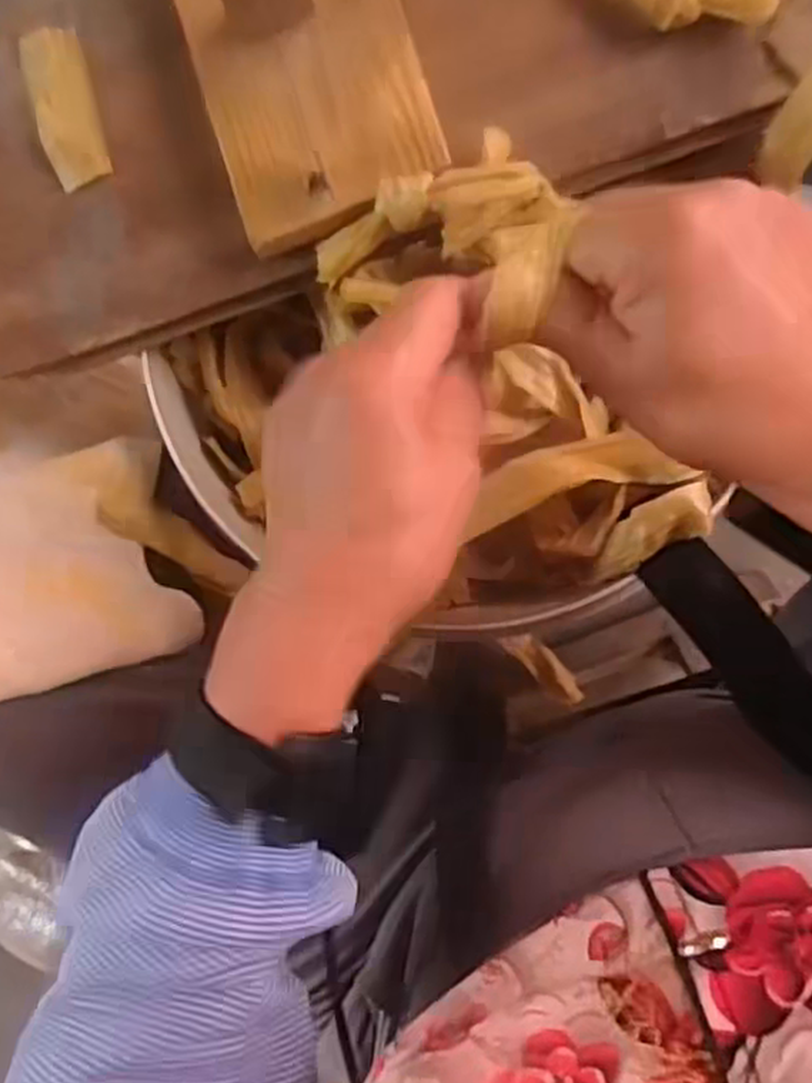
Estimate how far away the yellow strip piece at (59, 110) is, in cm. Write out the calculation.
Opposite edges: (44, 26), (84, 187)
Actual span ≈ 8.0 cm
Span in the image = √((84 − 44)² + (187 − 26)²) = 166 px
Focal length ≈ 850 px
Depth = focal length × actual span / span in the image = 850 × 8.0 / 166 = 41.0 cm
